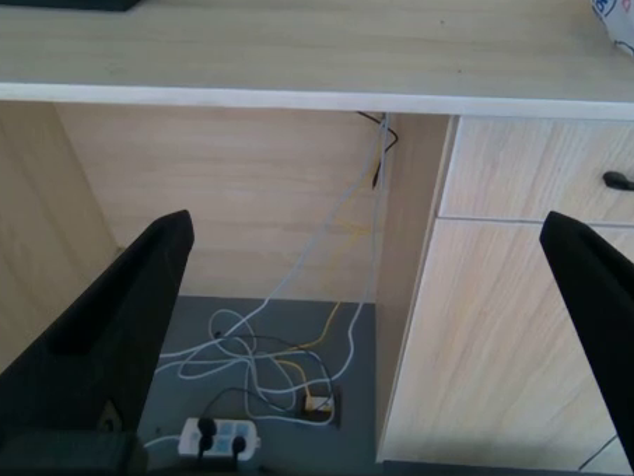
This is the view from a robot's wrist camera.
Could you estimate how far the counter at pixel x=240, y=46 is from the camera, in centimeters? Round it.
50 cm
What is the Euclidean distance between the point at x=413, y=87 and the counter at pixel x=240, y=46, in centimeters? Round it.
20 cm
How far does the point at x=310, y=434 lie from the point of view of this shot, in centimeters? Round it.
115 cm
